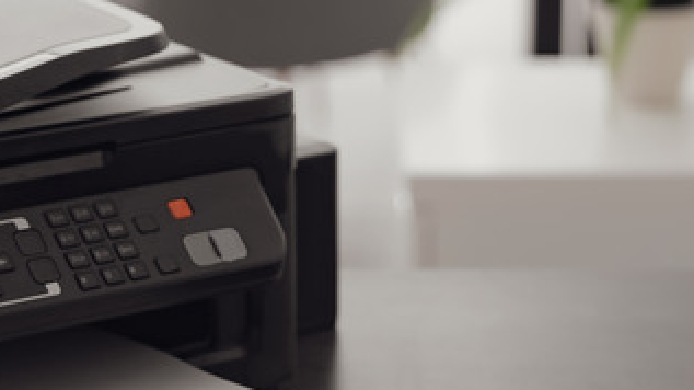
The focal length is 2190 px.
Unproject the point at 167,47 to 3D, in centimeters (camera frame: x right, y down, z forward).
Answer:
(-9, -8, 114)

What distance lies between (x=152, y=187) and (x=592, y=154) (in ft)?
4.31

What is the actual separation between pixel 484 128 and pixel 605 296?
3.71 feet

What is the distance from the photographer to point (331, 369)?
1192 millimetres

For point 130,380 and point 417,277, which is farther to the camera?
point 417,277

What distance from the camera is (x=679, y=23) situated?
8.11 feet

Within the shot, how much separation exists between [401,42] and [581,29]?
906 mm

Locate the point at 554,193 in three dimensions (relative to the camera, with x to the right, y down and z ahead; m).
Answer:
(0.21, 0.00, 2.26)

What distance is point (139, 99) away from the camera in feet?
3.57

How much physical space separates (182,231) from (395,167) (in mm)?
2835

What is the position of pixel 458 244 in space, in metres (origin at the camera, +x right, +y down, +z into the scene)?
(0.12, 0.05, 2.29)

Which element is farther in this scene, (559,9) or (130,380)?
(559,9)

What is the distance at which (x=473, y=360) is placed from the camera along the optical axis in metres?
1.20

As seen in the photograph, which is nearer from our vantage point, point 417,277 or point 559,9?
point 417,277

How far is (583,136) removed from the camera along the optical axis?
241cm

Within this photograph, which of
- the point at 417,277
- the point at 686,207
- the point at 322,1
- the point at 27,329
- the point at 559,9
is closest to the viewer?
the point at 27,329

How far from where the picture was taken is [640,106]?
252 cm

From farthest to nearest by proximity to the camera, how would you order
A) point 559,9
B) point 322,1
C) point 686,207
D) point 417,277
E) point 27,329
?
point 559,9 → point 322,1 → point 686,207 → point 417,277 → point 27,329

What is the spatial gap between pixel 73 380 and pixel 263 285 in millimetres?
108

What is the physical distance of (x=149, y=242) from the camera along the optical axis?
1048 mm

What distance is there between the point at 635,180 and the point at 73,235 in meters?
1.30

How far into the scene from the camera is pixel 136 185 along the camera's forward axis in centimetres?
107

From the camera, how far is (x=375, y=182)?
3.81 meters
